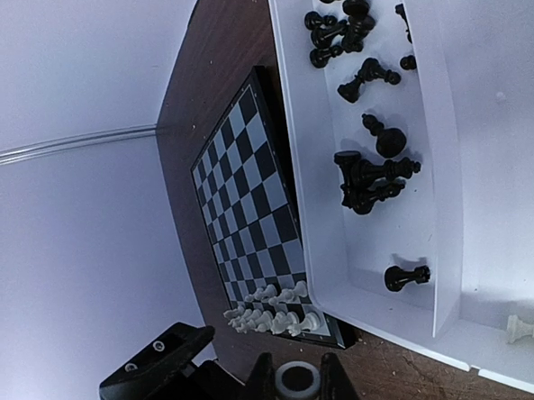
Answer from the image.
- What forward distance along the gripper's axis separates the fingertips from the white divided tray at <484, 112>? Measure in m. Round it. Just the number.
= 0.08
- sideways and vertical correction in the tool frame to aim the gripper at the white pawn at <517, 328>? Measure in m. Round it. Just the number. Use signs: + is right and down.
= (+0.12, +0.02)
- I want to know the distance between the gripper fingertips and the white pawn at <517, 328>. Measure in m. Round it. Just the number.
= 0.12
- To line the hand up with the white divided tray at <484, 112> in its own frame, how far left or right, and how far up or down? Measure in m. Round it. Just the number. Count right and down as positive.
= (+0.10, -0.08)
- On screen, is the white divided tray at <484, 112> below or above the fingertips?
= above
